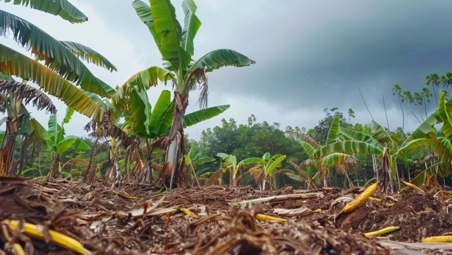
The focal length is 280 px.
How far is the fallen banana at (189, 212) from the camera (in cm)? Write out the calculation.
Edges: (180, 208), (197, 217)
Real size ~ 17.6 cm
Apparent size = sqrt((197 - 180)**2 + (217 - 208)**2) = 19 px
Distance from the camera = focal length * real size / apparent size = 280 * 17.6 / 19 = 259.4 cm
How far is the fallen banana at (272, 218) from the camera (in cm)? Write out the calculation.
Edges: (255, 216), (285, 221)
Real size ~ 24.4 cm
Apparent size = sqrt((285 - 255)**2 + (221 - 216)**2) = 30 px
Distance from the camera = focal length * real size / apparent size = 280 * 24.4 / 30 = 227.7 cm
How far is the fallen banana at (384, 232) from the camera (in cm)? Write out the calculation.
Edges: (365, 236), (399, 227)
Real size ~ 29.3 cm
Apparent size = sqrt((399 - 365)**2 + (236 - 227)**2) = 35 px
Distance from the camera = focal length * real size / apparent size = 280 * 29.3 / 35 = 234.4 cm
